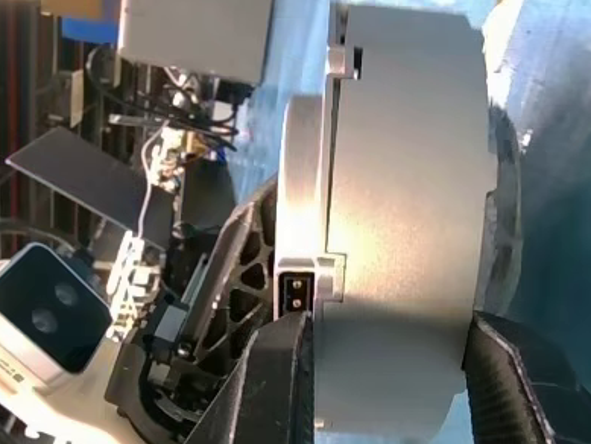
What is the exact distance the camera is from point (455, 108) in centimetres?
9.3

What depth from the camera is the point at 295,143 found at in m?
0.104

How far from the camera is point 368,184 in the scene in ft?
0.297

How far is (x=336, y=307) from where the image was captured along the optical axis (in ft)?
0.299

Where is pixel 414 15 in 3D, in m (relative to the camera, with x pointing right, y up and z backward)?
(0.021, 0.036, -0.109)

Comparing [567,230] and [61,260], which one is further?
[61,260]

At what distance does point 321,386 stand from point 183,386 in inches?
3.90

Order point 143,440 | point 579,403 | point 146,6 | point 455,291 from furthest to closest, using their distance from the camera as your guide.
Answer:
point 146,6, point 143,440, point 455,291, point 579,403

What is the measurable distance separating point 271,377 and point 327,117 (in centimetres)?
4.2

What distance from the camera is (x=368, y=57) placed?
9.9 cm

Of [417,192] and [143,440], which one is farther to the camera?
[143,440]

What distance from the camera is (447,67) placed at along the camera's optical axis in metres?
0.098

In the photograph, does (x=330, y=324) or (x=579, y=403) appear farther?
(x=330, y=324)

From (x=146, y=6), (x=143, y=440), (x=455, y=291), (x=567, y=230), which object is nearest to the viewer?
(x=455, y=291)

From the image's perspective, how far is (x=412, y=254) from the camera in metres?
0.089

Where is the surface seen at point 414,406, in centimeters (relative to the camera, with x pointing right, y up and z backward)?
(2.0, -3.2, -10.1)

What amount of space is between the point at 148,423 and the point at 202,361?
2.8 cm

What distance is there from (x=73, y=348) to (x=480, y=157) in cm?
15.8

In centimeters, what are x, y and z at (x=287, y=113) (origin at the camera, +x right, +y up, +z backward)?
(-0.1, 1.9, -10.8)

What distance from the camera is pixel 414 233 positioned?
0.292ft

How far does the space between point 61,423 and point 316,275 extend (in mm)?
135

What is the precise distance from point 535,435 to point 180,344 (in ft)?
0.444

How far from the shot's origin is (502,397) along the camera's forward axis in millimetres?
76
